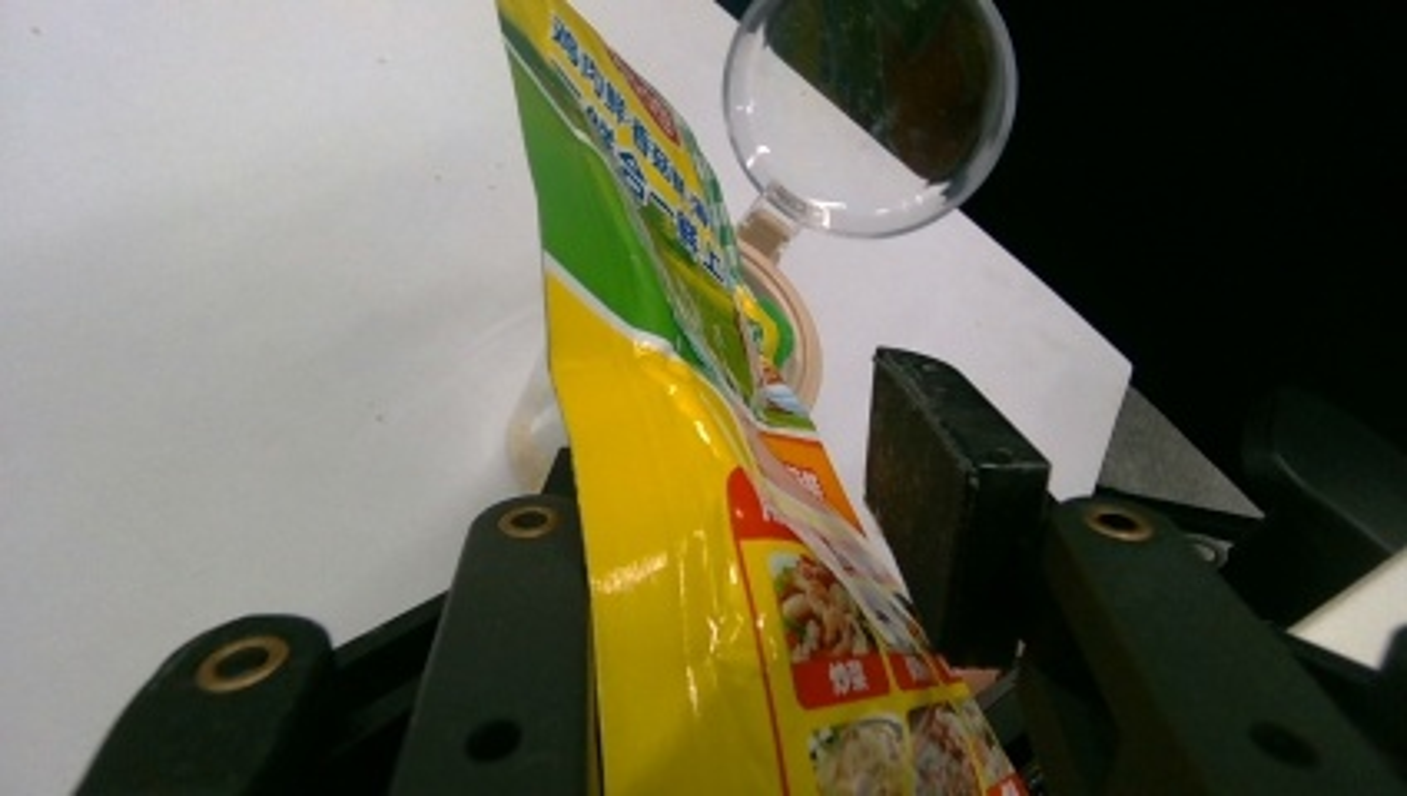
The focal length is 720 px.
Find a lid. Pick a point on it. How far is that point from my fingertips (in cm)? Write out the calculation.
Where the fingertips would meet: pixel (768, 410), depth ≈ 11.2 cm
Lid: pixel (871, 104), depth ≈ 20.9 cm
Forward = object depth - fingertip depth = 20.9 - 11.2 = 9.7 cm
Right of the fingertips ≈ 3.9 cm
Down from the fingertips ≈ -8.8 cm
Straight-line distance = √(forward² + right² + down²) = √(9.7² + 3.9² + (-8.8)²) = 13.7 cm
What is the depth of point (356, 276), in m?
0.273
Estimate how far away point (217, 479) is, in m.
0.223
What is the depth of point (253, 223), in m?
0.266
